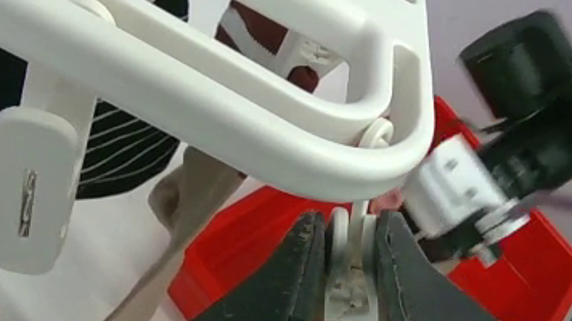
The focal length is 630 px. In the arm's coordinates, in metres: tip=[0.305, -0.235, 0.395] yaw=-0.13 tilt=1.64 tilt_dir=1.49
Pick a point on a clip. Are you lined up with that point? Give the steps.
Clip: at (349, 284)
Where the gripper would land if lowered straight down: (349, 229)
Gap right in the picture ≈ 0.001 m
Gap up in the picture ≈ -0.014 m
Picture right, in the arm's axes = (cos(yaw), sin(yaw)) = (cos(-0.13), sin(-0.13)) = (0.992, -0.130)
Picture up, in the arm's axes = (-sin(yaw), cos(yaw)) = (0.130, 0.992)
Move = gap right × picture right + gap up × picture up = 0.001 × (0.992, -0.130) + (-0.014) × (0.130, 0.992) = (-0.001, -0.014) m
Goal = tip + move = (0.305, -0.235) + (-0.001, -0.014) = (0.304, -0.249) m
Length of the move = √((-0.001)² + (-0.014)²) = 0.014 m
Lined up (within 0.02 m)? 0.014 < 0.02, so yes
